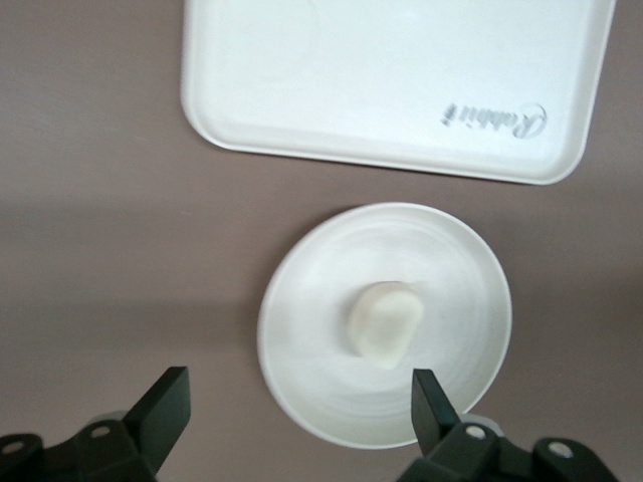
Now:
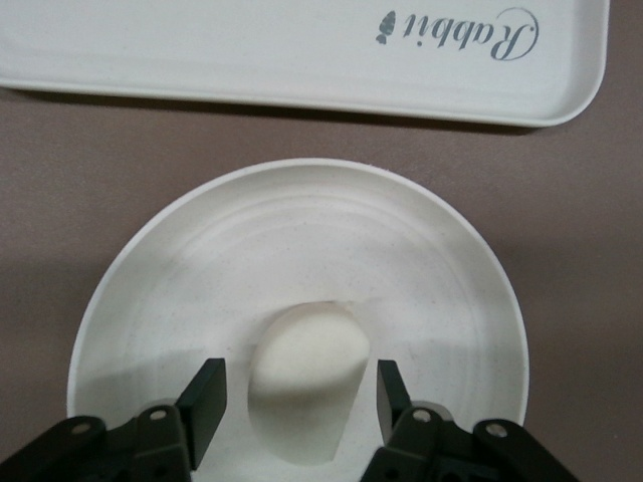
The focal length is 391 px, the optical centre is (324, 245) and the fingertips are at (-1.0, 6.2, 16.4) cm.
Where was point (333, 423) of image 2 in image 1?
[400, 348]
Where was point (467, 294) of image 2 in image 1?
[479, 283]
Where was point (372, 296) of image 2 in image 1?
[422, 280]
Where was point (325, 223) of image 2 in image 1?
[400, 236]
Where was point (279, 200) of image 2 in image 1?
[376, 222]
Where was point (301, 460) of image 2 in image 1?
[383, 364]
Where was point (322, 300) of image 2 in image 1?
[393, 280]
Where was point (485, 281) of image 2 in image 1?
[491, 277]
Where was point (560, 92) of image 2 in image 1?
[554, 160]
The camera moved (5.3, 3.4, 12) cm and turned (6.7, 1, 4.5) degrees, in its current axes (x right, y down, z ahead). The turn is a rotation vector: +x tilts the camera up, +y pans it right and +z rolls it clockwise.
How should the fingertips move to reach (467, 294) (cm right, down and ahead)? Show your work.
In image 1: (479, 283)
Lens distortion: small, but the point shifts too little to triangulate reliably
Depth ≈ 18.6 cm
Right of the camera = (x - centre x) * depth / focal length = (467 - 324) * 18.6 / 391 = 6.8 cm
Down from the camera = (y - centre y) * depth / focal length = (294 - 245) * 18.6 / 391 = 2.3 cm
Offset = (right, down, depth) - fingertips = (6.8, 2.3, 18.6) - (-1.0, 6.2, 16.4) = (7.8, -3.9, 2.2) cm
If I closed now, would that point be between the fingertips? no
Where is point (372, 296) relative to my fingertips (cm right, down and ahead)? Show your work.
In image 1: (422, 280)
Lens distortion: small
With the camera's turn undone = (422, 280) rotated by (-6.7, -1, -4.5) degrees = (421, 319)
Disparity in x = 421 - 372 = 49 px
Pixels from centre = 421 - 324 = 97 px
Depth = (focal length * move right - pixels from centre * move ahead) / disparity = (391 * 5.3 - 97 * 12) / 49 = (2072.3 - 1164) / 49 = 908.3 / 49 = 18.5 cm
Right of the camera = (x - centre x) * depth / focal length = (372 - 324) * 18.5 / 391 = 2.3 cm
Down from the camera = (y - centre y) * depth / focal length = (296 - 245) * 18.5 / 391 = 2.4 cm
Offset = (right, down, depth) - fingertips = (2.3, 2.4, 18.5) - (-1.0, 6.2, 16.4) = (3.3, -3.8, 2.1) cm
If I closed now, would that point be between the fingertips? no
